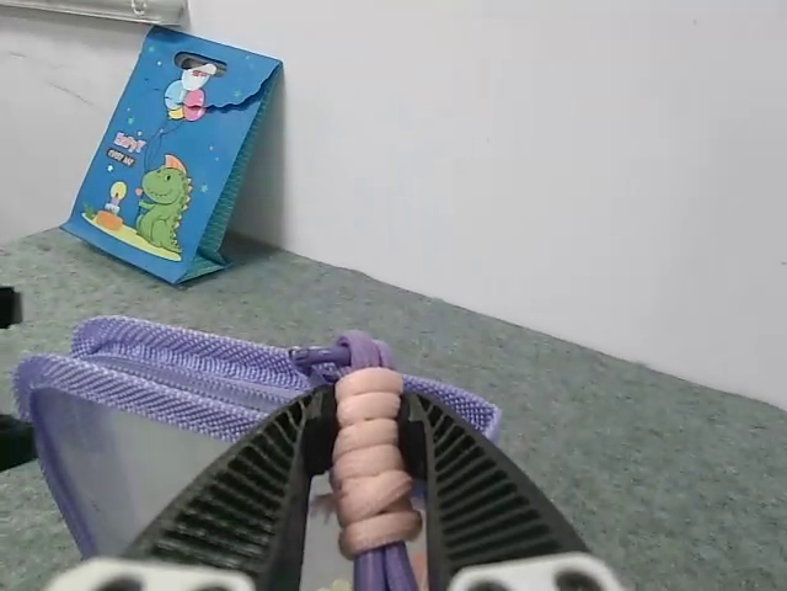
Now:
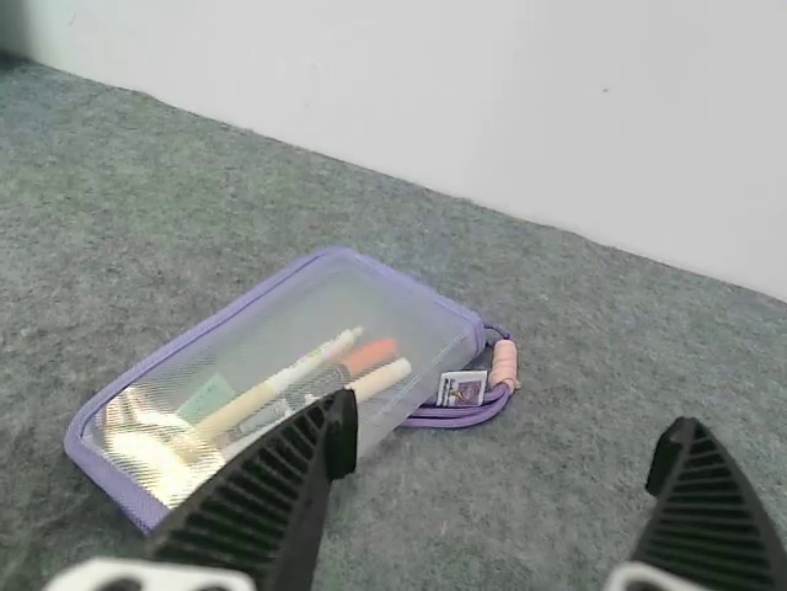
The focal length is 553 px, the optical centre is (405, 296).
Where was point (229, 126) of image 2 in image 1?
[424, 296]
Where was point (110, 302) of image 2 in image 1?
hidden
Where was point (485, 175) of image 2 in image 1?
[660, 341]
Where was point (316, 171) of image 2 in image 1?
[496, 335]
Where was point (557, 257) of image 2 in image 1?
[746, 428]
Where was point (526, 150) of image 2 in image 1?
[703, 318]
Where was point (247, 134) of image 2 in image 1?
[438, 303]
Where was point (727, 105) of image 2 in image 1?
out of view
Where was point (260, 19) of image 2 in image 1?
[454, 214]
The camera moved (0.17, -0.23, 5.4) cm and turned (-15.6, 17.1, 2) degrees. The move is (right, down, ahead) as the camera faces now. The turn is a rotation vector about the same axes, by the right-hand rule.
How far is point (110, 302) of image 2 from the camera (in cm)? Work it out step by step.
In image 1: hidden, so can't triangulate
Depth by eye: about 34.2 cm
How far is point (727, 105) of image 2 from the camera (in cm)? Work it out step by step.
In image 1: out of view, so can't triangulate
Depth by eye: about 43.6 cm
